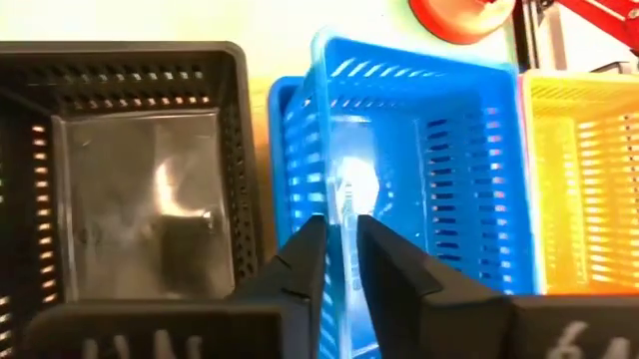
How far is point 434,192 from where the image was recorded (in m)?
0.212

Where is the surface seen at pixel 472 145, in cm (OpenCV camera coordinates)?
(8.9, -1.9, 18.6)

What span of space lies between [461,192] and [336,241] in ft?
0.397

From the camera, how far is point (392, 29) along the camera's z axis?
1.297 ft

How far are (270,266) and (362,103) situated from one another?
0.477ft

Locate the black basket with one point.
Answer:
[145,199]

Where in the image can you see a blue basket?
[283,110]

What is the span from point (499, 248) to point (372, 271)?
123mm

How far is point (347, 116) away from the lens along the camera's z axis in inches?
7.99

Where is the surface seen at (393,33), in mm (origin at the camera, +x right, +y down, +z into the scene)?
(92, -177, 395)

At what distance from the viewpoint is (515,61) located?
435 millimetres

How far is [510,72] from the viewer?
162 mm

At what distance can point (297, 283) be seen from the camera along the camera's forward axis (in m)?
0.063

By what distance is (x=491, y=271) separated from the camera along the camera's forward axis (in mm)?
177

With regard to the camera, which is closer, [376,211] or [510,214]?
[510,214]

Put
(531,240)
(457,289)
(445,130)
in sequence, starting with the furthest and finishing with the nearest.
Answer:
(445,130)
(531,240)
(457,289)

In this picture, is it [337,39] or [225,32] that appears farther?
[225,32]

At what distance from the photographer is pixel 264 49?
1.174 feet

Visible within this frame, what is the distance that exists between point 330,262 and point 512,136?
0.123 metres
